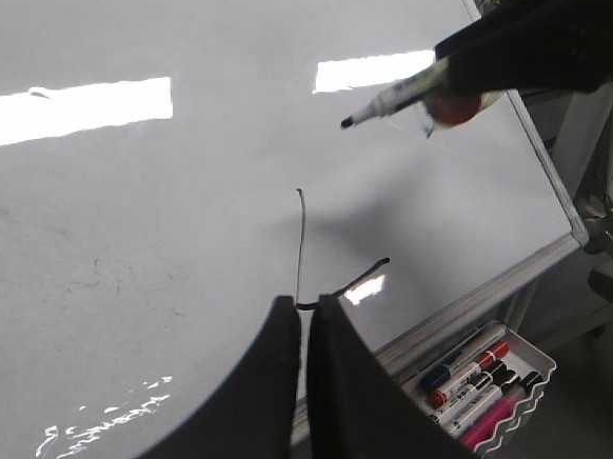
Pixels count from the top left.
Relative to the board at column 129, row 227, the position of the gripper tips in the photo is lower.
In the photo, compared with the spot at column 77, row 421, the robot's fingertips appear higher.
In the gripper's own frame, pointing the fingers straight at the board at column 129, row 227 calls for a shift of 8.8 cm to the left and 4.0 cm down.
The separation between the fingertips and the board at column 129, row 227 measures 17.1 cm.
